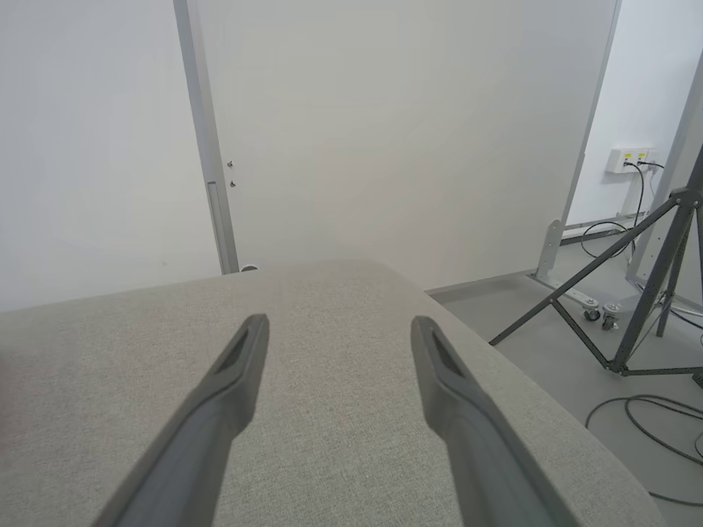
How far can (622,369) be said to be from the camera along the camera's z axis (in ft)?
2.669

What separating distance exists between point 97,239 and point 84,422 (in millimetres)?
466

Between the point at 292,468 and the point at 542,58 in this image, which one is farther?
the point at 542,58

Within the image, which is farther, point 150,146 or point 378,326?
point 150,146

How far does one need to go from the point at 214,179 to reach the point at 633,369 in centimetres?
101.6

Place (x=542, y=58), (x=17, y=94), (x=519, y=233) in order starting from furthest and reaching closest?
(x=519, y=233) > (x=542, y=58) > (x=17, y=94)

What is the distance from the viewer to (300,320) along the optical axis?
39.9cm

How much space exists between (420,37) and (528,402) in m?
0.732

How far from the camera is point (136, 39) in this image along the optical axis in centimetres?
53.9

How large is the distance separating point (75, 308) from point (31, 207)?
0.280 m

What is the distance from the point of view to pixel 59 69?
0.515m

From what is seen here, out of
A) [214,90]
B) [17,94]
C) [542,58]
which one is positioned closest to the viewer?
[17,94]

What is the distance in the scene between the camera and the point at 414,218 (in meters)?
0.929

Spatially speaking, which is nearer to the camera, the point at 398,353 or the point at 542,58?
the point at 398,353

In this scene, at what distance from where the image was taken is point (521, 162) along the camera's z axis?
0.981m

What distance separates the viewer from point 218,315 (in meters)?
0.398

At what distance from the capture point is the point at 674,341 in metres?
0.940

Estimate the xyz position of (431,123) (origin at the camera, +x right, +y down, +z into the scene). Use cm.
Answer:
(18.0, -31.5, 84.7)

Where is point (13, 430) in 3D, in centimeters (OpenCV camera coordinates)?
(-25.3, 12.4, 24.3)

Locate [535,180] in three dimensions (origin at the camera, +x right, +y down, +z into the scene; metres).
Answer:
(0.503, -0.226, 1.023)

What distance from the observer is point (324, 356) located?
0.343 meters

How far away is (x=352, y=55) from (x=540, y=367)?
0.805 m

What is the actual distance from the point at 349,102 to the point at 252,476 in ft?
2.339
